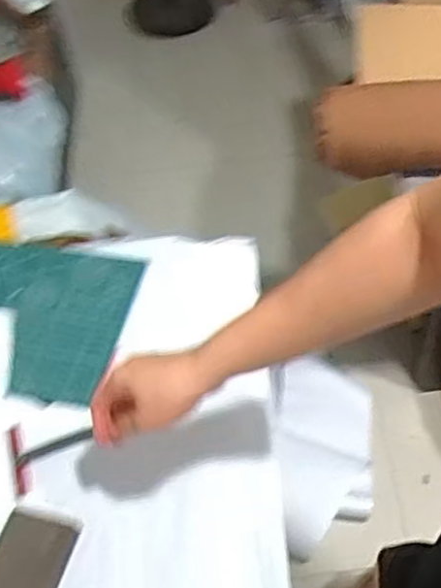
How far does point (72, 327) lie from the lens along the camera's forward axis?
2.750 ft

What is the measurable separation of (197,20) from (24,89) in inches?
40.69

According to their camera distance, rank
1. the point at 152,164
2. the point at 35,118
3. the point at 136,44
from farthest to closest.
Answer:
the point at 136,44, the point at 152,164, the point at 35,118

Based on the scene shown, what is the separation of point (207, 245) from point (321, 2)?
167.2 centimetres

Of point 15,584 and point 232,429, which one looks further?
point 232,429

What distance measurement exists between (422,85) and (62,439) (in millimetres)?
647

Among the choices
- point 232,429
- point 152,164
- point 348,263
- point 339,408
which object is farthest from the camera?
point 152,164

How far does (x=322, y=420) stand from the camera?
4.587ft

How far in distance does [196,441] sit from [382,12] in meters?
0.753

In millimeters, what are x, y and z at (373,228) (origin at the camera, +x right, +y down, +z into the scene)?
(113, -48, 465)

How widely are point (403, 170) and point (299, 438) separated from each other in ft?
2.304

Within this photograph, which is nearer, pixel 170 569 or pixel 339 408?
pixel 170 569

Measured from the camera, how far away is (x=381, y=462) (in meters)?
1.378

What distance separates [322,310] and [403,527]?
97.9 cm

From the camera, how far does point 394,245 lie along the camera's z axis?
1.475ft

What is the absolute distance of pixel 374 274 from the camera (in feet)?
1.530

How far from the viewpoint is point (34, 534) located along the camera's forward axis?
0.680m

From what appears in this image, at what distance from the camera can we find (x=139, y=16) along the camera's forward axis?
7.580 ft

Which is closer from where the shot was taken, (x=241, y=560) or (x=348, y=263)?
(x=348, y=263)

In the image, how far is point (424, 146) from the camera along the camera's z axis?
0.853 m

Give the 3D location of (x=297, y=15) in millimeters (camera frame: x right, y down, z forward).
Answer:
(278, -1016, 2284)

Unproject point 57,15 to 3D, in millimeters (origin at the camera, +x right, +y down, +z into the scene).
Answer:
(-436, -753, 1758)

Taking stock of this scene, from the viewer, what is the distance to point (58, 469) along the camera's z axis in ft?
2.408
